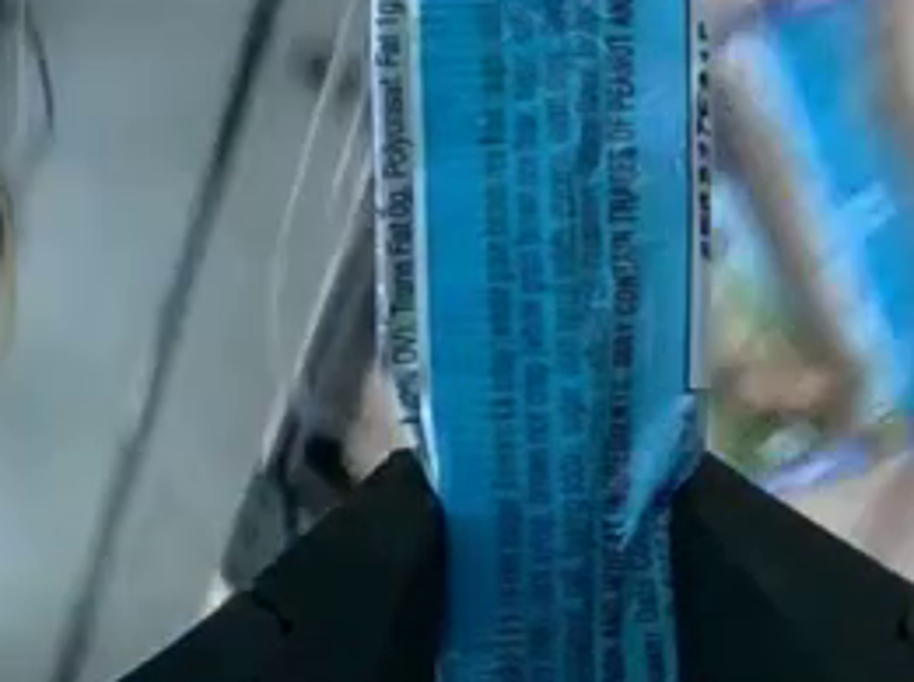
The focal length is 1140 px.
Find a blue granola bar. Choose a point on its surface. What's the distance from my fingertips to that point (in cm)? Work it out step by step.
Where the fingertips would meet: pixel (557, 508), depth ≈ 11.0 cm
Blue granola bar: pixel (541, 194), depth ≈ 9.2 cm
Forward = object depth − fingertip depth = 9.2 − 11.0 = -1.8 cm
Right of the fingertips ≈ -0.3 cm
Down from the fingertips ≈ -2.8 cm
Total distance = √(forward² + right² + down²) = √((-1.8)² + (-0.3)² + (-2.8)²) = 3.3 cm
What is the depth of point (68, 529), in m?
2.831
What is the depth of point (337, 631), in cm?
6.9
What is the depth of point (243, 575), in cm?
47.6
